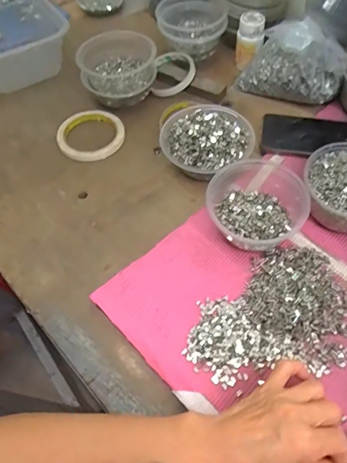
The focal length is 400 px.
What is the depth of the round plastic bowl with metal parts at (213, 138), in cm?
54.1
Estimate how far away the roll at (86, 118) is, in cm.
59.1
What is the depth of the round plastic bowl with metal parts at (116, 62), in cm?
60.8
